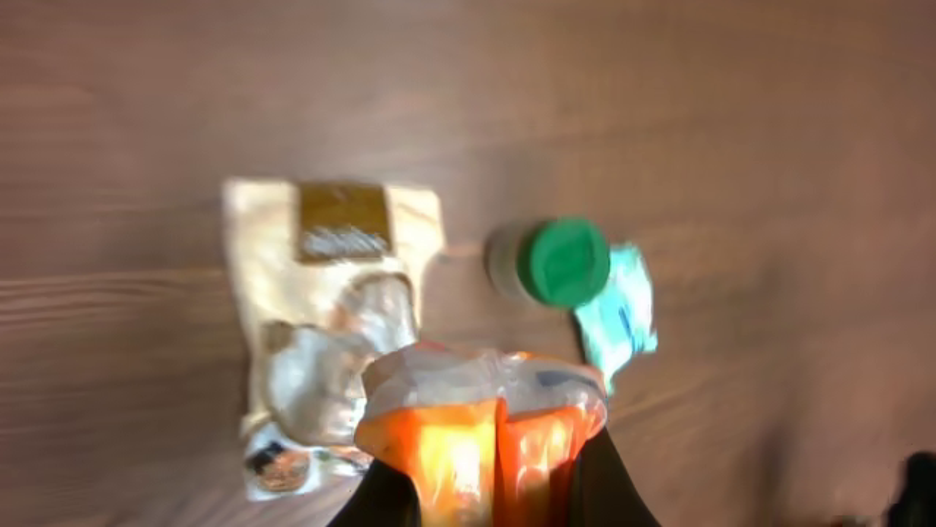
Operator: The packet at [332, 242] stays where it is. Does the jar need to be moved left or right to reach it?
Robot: Left
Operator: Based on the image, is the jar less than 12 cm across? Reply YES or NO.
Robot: YES
